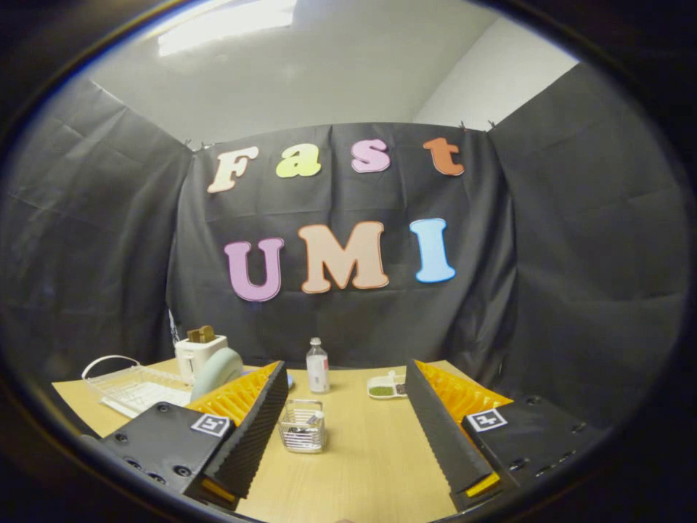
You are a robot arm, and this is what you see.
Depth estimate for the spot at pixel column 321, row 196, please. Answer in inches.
It's roughly 40.8 in from the lens.
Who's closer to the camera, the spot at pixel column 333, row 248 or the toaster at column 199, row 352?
Closer: the toaster at column 199, row 352
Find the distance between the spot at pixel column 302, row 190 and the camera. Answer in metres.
Its depth is about 1.052 m.
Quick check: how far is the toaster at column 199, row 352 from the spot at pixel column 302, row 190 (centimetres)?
I'd say 87.5 cm.
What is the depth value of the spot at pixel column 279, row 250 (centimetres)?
The depth is 99.3 cm.
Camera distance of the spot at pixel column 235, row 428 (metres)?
Roughly 0.060 m.
